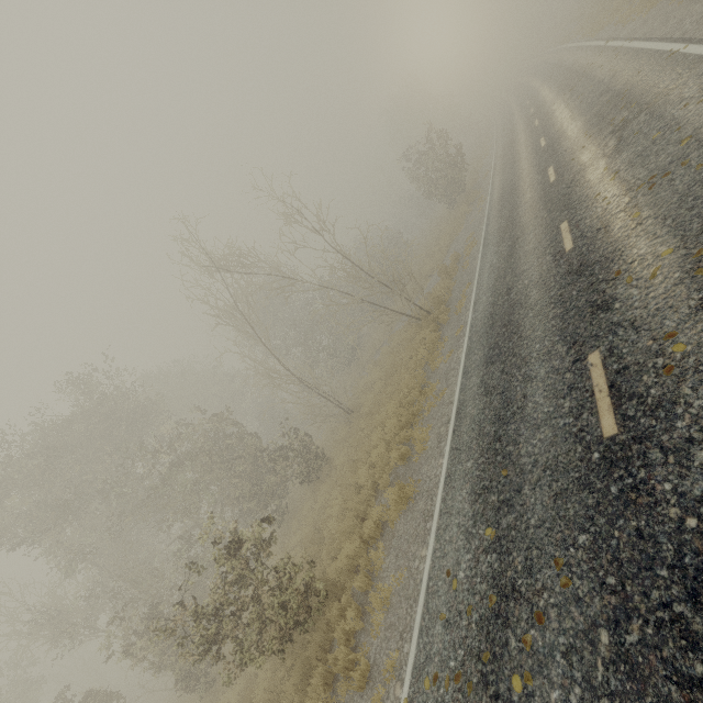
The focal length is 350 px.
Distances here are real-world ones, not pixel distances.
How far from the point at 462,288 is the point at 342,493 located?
933cm

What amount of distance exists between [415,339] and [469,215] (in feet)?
37.0

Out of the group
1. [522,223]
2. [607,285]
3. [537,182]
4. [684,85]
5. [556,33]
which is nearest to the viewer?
[607,285]

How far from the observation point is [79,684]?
27.8 meters

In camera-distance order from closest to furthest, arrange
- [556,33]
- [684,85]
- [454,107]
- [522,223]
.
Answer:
[684,85], [522,223], [556,33], [454,107]

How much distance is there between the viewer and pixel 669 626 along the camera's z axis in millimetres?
2746

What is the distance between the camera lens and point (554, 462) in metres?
4.70

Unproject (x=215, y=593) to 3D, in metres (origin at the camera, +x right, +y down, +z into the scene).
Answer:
(-3.01, 5.37, 7.79)

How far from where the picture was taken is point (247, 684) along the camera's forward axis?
1039 cm

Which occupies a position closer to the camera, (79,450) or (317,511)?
(317,511)

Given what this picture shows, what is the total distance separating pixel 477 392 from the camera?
7859 mm

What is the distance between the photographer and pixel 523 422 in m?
5.75

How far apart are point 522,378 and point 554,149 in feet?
36.2

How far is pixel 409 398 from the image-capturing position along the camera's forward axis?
1194cm

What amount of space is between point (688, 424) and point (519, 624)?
2.75 m

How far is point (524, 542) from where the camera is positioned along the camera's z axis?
4418mm

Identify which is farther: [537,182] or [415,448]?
[537,182]

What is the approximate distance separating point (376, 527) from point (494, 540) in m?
4.30

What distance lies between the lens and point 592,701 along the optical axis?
2.92 m

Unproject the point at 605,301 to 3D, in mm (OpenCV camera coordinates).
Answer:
(4044, -795, 5590)

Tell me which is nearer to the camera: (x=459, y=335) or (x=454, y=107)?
(x=459, y=335)
